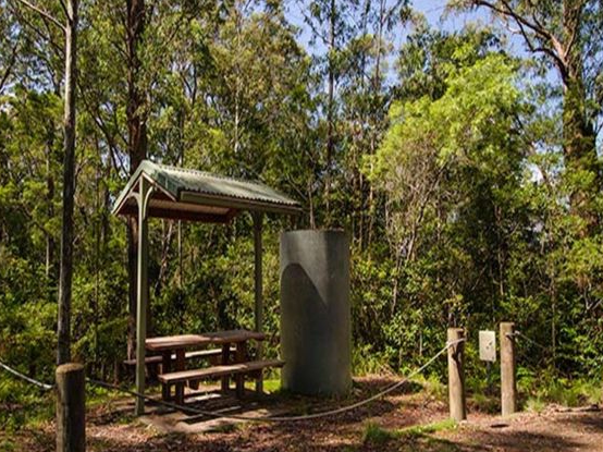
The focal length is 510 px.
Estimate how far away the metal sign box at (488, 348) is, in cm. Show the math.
Edges: (487, 330), (487, 362)
Physical size ≈ 32.2 cm
Size in pixels = 362 - 330 = 32 px
Distance from the camera = focal length × physical size / size in pixels = 510 × 32.2 / 32 = 513.2 cm
